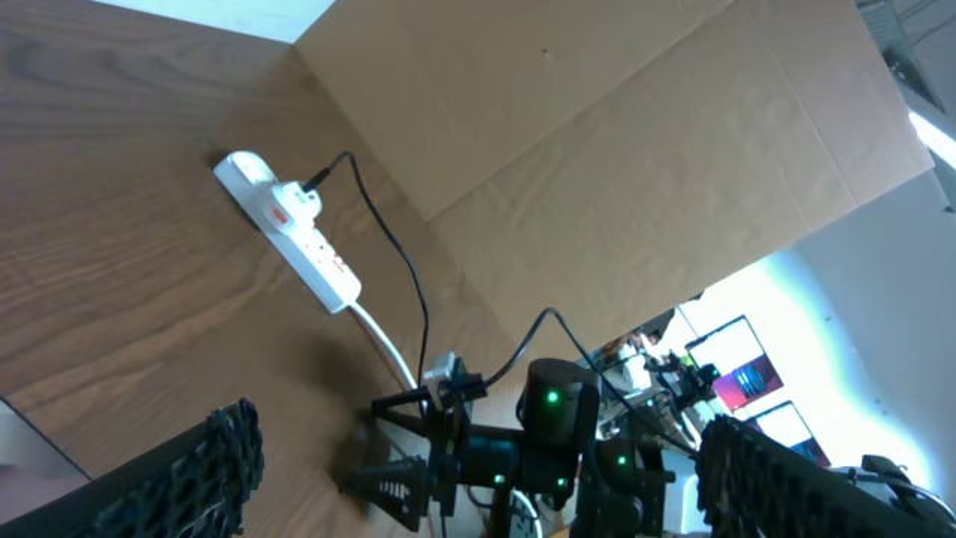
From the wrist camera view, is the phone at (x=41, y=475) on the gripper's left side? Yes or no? Yes
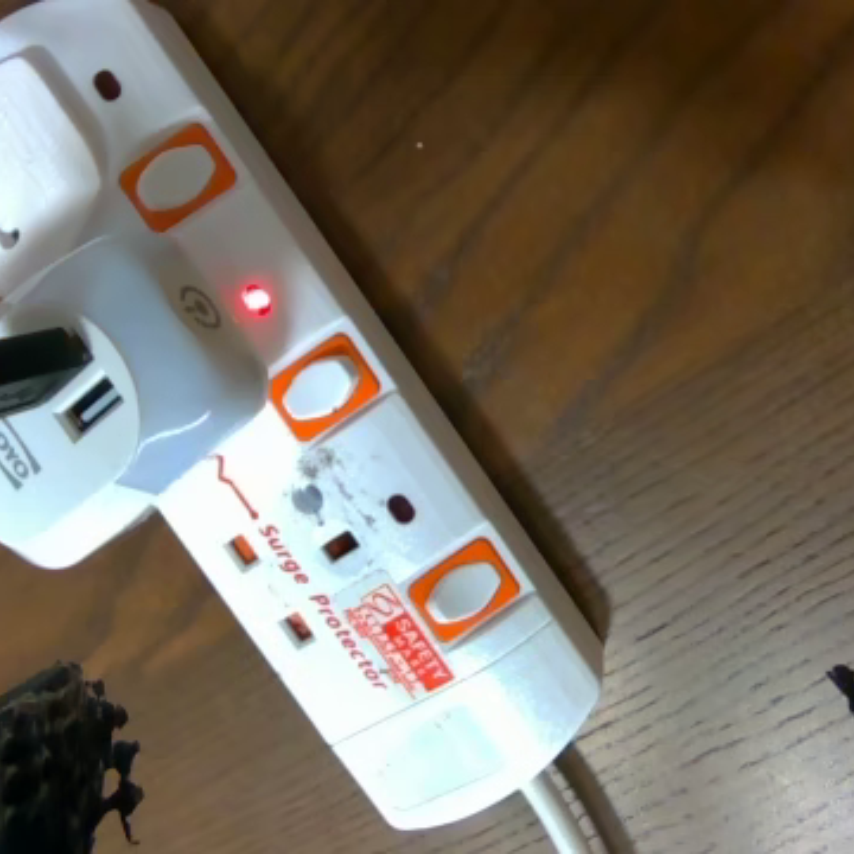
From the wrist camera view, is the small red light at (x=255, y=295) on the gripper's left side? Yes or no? Yes
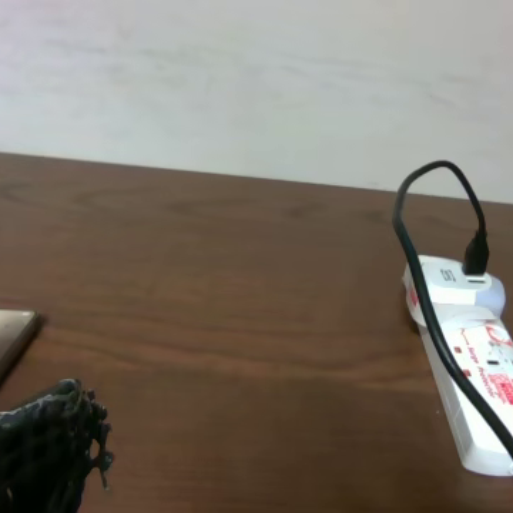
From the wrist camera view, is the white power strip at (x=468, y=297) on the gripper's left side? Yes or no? No
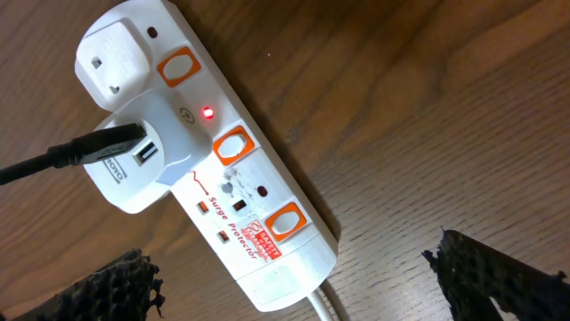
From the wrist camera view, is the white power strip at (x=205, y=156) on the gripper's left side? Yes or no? Yes
